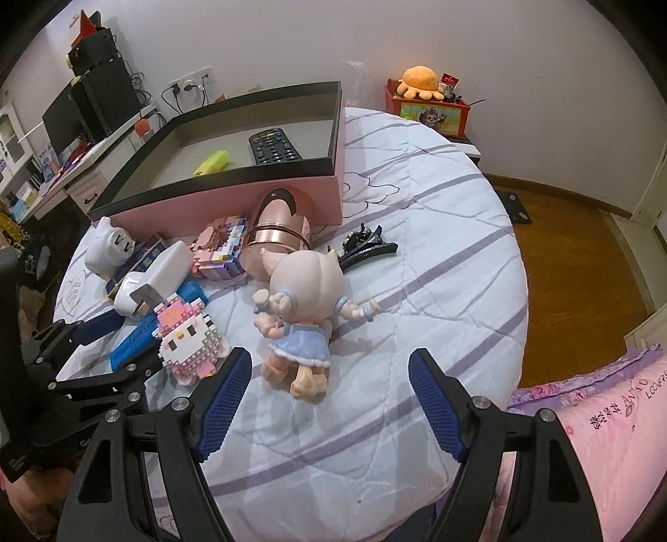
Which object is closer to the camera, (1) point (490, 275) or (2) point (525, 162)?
(1) point (490, 275)

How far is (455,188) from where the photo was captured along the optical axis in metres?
0.207

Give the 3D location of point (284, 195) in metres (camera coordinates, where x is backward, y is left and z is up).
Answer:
(-0.167, 0.031, 0.062)

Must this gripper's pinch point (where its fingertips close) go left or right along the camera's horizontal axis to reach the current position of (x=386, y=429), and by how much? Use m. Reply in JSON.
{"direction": "right", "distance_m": 0.029}

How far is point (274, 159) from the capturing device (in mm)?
224

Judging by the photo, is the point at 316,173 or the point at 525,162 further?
the point at 525,162

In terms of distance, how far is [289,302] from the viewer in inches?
4.64

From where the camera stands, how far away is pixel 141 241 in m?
0.221

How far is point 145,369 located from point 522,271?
27.6cm

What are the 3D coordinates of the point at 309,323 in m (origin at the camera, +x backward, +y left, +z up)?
(-0.132, 0.010, -0.019)

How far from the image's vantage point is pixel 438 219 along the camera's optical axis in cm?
18.8

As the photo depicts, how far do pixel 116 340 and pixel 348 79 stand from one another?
112.7 cm

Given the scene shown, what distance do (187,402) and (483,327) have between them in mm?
160

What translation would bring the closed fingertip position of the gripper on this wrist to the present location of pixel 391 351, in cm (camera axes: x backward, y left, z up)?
(-1.1, -3.4, -0.1)

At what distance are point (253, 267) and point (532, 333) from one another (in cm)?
108.8

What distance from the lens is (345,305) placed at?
5.09 inches

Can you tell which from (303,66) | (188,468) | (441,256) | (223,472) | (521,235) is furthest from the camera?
(521,235)

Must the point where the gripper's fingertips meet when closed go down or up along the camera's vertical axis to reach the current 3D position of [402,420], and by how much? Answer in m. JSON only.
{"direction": "down", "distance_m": 0.034}

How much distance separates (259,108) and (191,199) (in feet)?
0.752

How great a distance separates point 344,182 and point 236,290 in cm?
13.6

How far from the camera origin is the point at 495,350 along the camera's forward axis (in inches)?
5.13

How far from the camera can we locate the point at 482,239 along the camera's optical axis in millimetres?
174

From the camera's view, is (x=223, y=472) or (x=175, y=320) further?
(x=175, y=320)

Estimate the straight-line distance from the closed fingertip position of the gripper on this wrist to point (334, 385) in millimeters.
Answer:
18

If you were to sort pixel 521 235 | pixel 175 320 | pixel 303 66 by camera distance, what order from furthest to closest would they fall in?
pixel 521 235 > pixel 303 66 > pixel 175 320

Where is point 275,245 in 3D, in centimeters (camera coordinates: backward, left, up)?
(-14.6, 3.1, 2.3)

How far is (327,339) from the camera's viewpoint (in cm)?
14.0
